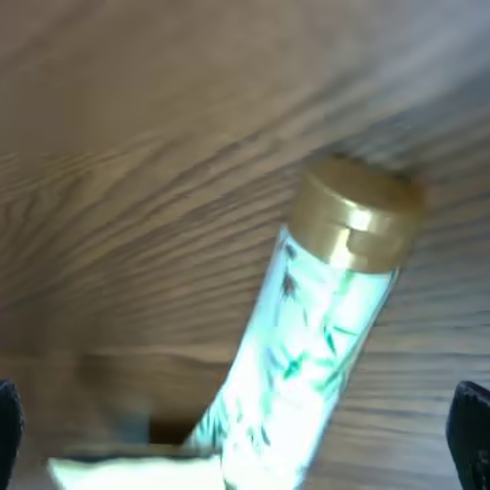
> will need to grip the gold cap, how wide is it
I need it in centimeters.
roughly 4.4 cm
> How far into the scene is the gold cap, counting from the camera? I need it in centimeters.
Around 15.1 cm.
